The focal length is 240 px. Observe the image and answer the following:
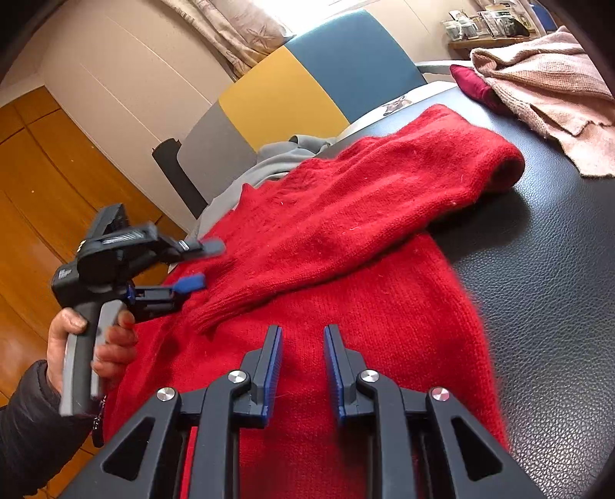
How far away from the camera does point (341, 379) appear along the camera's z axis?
79 millimetres

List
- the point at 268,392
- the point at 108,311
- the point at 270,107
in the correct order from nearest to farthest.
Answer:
1. the point at 268,392
2. the point at 108,311
3. the point at 270,107

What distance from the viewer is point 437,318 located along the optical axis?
0.10m

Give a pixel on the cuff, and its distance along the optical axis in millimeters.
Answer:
(215, 307), 189 millimeters

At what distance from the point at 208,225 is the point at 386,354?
35.17 inches

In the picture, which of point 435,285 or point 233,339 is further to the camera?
point 233,339

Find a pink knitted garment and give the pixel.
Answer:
(546, 77)

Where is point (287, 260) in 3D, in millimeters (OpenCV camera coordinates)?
(-11, -5, 178)

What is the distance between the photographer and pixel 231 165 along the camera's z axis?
3.115ft

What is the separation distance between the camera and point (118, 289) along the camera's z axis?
0.557 ft

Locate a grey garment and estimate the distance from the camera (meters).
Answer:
(269, 161), 0.761 meters

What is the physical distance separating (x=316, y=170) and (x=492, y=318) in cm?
26.1

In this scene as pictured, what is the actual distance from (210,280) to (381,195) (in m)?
0.19

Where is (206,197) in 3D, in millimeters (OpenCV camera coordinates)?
(-480, -350, 1078)

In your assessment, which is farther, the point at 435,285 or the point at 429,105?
the point at 429,105

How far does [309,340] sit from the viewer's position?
0.13 metres

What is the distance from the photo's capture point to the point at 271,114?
78.5 cm

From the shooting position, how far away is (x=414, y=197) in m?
0.13

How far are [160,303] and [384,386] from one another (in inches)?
9.50

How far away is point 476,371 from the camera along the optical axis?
0.226ft
